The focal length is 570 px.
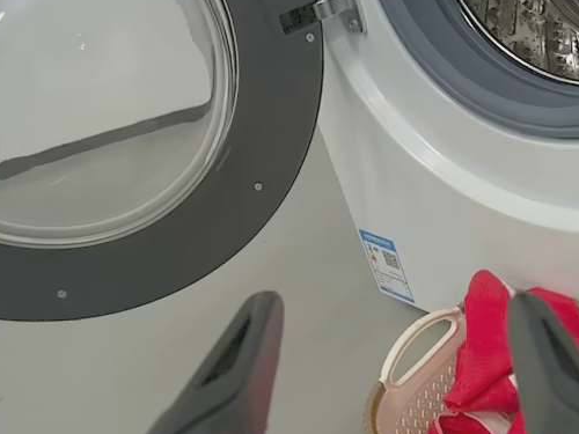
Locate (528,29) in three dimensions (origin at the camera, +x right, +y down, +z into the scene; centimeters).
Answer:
(30.4, -24.1, 70.9)

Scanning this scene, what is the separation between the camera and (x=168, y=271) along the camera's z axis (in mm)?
598

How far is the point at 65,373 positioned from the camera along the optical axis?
1011 mm

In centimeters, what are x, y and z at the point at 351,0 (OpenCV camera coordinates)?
(6.1, -21.1, 57.1)

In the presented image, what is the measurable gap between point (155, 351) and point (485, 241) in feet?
2.03

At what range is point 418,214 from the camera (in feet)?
2.11

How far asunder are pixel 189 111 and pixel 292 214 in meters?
0.68

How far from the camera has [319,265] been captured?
101.3 centimetres

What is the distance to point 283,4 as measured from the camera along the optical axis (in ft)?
1.79

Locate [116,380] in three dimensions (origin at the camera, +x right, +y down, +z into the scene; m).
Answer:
(-0.279, 0.267, 0.947)

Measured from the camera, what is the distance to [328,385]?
0.75 meters

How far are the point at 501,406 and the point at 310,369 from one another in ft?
1.20

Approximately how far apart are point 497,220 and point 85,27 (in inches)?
15.43

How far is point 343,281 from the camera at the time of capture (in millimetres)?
943

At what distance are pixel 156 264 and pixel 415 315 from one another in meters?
0.39

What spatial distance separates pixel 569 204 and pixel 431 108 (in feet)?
0.55

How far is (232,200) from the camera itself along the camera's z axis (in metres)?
0.59

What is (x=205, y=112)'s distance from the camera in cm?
54.5
